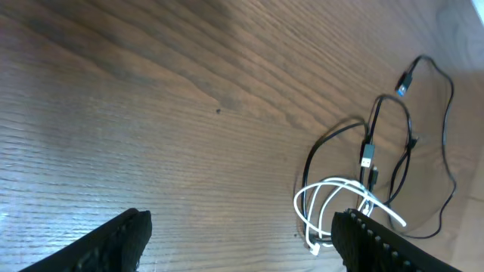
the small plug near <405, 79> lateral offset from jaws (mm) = right 256
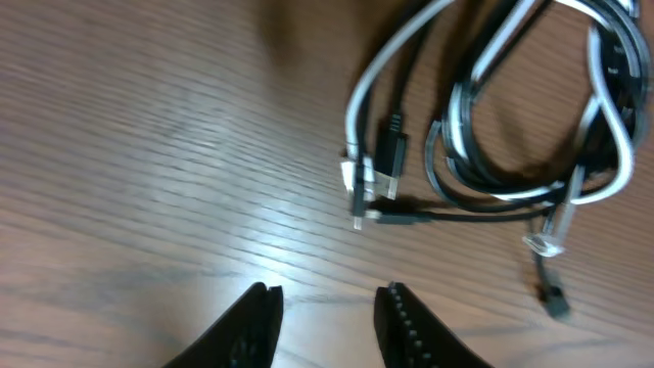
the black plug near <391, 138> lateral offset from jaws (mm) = right 30
